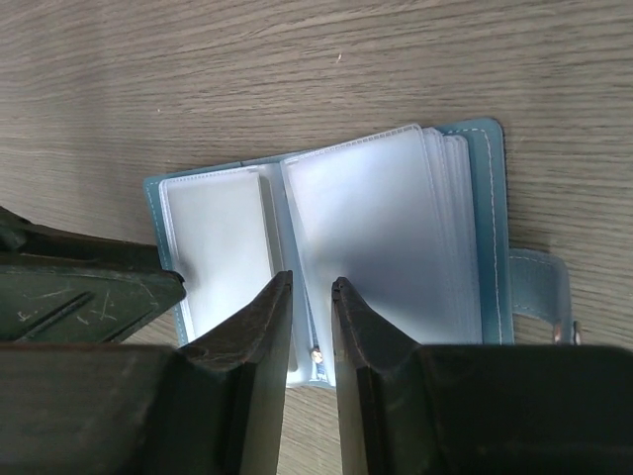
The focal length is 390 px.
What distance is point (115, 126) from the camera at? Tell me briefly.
Roughly 221 millimetres.
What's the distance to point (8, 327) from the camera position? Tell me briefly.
151 millimetres.
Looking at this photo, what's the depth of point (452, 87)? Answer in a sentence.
It's roughly 122 millimetres from the lens.
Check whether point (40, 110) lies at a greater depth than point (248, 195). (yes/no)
Yes.
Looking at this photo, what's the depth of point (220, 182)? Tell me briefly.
Looks like 161 millimetres.
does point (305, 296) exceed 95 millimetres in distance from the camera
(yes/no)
Yes.
